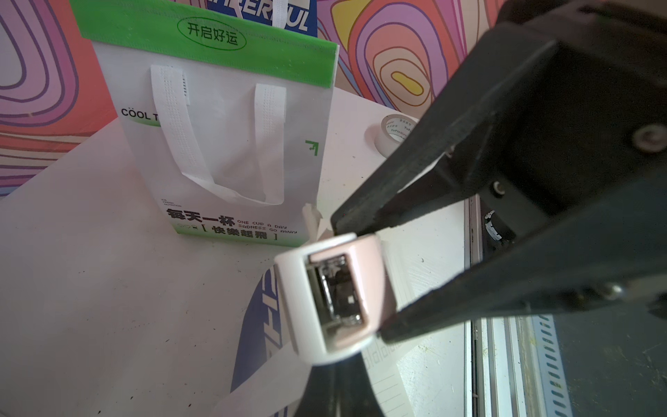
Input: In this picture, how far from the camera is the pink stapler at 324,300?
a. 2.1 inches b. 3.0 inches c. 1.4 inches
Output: b
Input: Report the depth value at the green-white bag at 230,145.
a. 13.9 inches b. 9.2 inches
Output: b
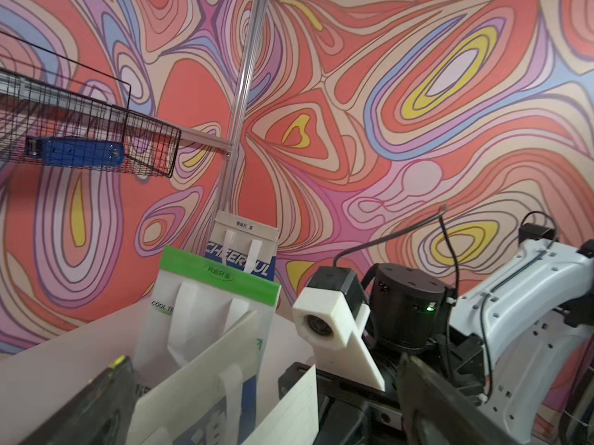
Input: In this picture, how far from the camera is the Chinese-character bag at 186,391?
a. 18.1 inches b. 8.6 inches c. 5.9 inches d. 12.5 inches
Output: b
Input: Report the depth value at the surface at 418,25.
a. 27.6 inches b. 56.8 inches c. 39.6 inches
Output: a
